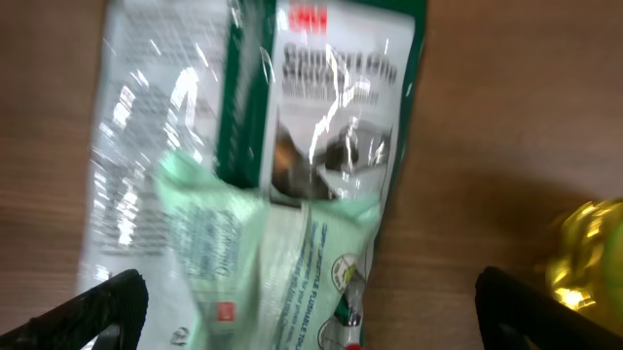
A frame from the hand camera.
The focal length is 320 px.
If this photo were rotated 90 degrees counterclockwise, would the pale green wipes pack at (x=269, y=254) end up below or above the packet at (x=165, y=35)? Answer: Above.
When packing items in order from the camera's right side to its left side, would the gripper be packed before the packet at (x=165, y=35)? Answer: Yes.
